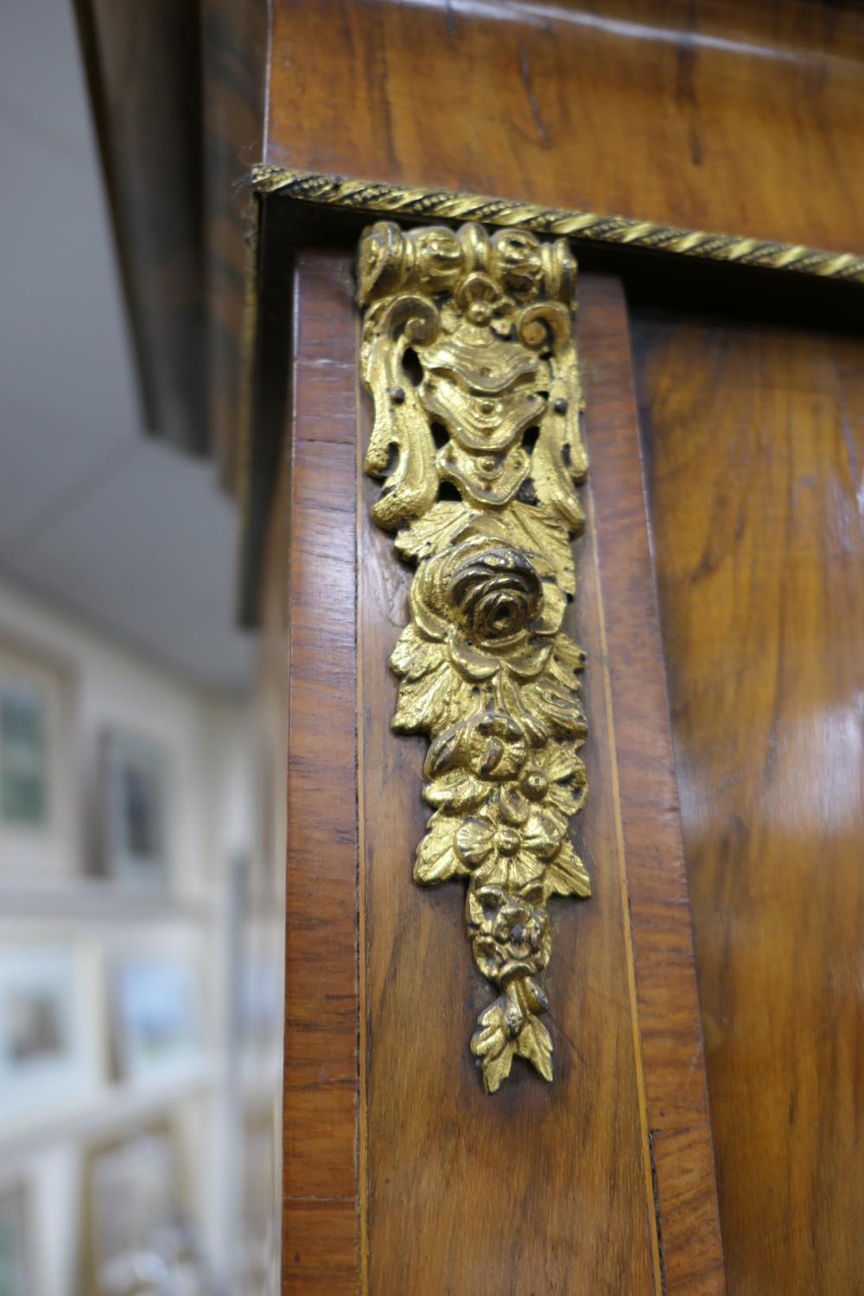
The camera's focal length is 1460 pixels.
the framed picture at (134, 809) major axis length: 1.1 feet.
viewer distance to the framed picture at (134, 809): 10.4 feet.
